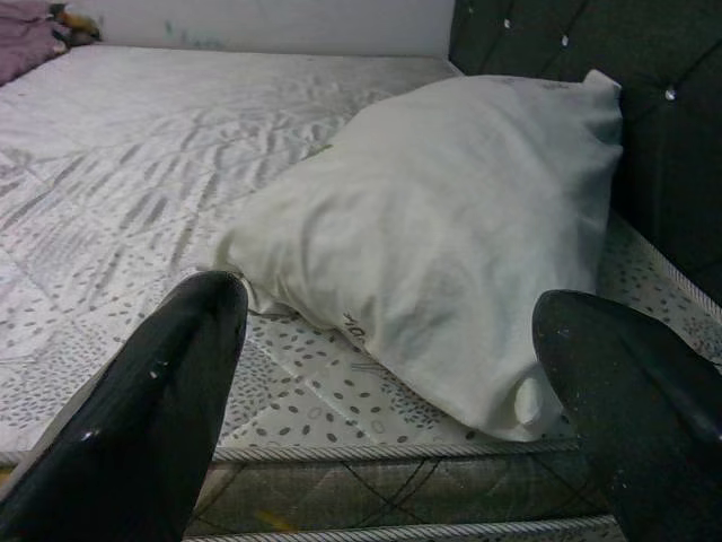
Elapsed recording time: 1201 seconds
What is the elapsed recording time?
The elapsed recording time is 1201 seconds.
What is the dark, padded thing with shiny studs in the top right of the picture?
It is the headboard of the bed.
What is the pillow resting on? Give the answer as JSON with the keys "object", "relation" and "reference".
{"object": "pillow", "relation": "on", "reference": "mattress"}
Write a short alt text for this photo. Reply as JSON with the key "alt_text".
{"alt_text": "A white pillow on a bare patterned mattress, seen between two black gripper fingers."}
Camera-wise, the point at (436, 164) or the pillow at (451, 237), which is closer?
the pillow at (451, 237)
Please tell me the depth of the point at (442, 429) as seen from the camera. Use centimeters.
35.8 centimetres
